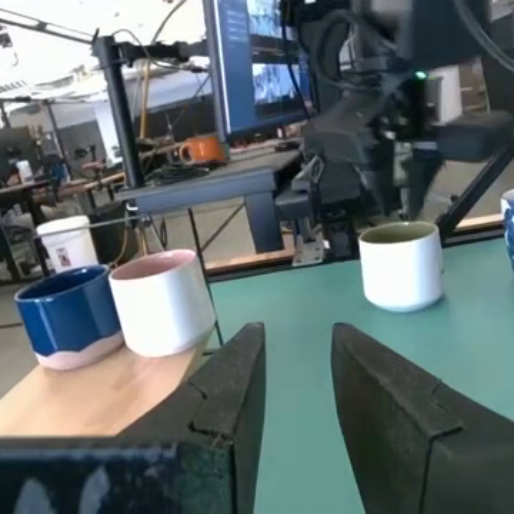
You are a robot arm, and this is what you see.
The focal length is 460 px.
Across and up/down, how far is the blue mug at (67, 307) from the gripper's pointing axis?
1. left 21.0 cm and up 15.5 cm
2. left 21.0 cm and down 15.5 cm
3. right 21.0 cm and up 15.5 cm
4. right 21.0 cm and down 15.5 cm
2
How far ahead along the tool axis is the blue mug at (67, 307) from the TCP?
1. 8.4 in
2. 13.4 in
2
